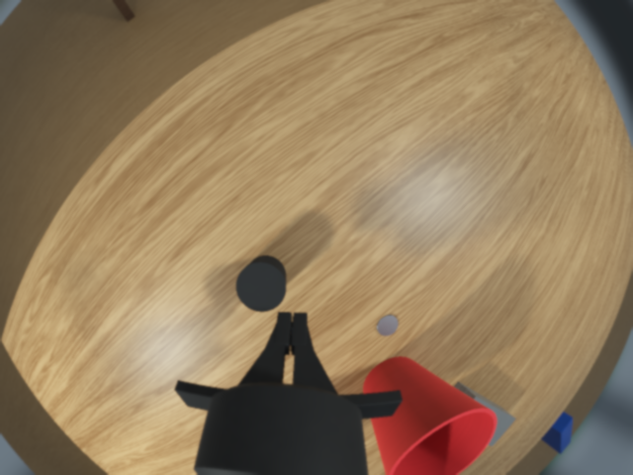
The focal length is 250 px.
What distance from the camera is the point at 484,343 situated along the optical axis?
0.234 m

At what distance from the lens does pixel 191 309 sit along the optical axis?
0.639 feet

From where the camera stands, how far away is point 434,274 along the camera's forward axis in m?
0.220

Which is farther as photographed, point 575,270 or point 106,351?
point 575,270

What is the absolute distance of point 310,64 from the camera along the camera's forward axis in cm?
19.9

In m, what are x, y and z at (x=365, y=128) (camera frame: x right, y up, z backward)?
(0.043, 0.097, -0.208)

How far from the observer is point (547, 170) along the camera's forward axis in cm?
24.2

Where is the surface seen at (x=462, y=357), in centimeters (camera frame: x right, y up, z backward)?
(16.4, -13.5, -23.0)

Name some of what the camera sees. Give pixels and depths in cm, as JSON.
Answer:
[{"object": "cylinder", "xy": [262, 284], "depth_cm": 15.8}, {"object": "coin", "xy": [387, 325], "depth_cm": 21.4}, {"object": "cup", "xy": [424, 418], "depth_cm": 12.0}]

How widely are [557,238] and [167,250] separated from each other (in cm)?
47.7

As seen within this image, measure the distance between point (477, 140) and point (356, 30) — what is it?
175 mm

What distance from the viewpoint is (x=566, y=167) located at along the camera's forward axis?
0.818ft

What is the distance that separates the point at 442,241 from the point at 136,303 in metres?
0.293

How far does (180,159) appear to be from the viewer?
18.9 centimetres

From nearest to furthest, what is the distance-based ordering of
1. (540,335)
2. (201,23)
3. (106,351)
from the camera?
(106,351), (540,335), (201,23)

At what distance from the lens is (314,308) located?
0.208m

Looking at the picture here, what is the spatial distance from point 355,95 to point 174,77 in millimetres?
992

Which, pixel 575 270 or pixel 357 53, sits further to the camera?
pixel 575 270
